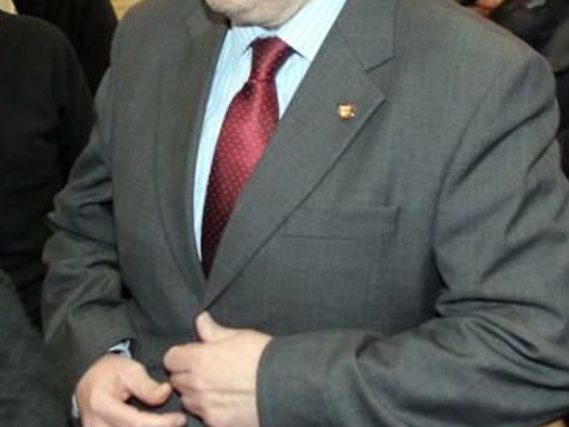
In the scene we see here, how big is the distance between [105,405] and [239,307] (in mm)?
226

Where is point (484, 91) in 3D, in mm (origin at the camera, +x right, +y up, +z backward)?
(262, 162, -1626)

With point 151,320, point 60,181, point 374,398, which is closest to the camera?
point 374,398

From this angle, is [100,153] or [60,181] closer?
[100,153]

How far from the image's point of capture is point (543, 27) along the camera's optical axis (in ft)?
12.2

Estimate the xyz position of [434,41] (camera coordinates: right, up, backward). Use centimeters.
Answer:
(20, 24, -168)

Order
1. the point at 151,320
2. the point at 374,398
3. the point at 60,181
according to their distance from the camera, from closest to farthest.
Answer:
the point at 374,398 < the point at 151,320 < the point at 60,181

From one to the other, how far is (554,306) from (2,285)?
2.33 feet

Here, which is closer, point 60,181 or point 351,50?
point 351,50

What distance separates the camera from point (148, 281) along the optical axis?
1.78 metres

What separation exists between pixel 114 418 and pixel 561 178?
2.27ft

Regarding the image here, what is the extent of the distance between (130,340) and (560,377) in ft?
2.06

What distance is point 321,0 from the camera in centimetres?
176

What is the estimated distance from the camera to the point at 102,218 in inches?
78.7

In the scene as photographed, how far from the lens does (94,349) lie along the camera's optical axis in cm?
181

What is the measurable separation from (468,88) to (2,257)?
1514 mm

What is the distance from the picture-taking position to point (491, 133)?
1.61 meters

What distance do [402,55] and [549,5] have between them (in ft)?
7.11

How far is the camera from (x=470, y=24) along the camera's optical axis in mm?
1711

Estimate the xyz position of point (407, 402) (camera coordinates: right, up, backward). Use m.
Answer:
(0.15, -0.23, -1.54)

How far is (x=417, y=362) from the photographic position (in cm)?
154

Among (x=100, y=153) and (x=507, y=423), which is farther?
(x=100, y=153)

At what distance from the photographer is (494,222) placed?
1594 millimetres
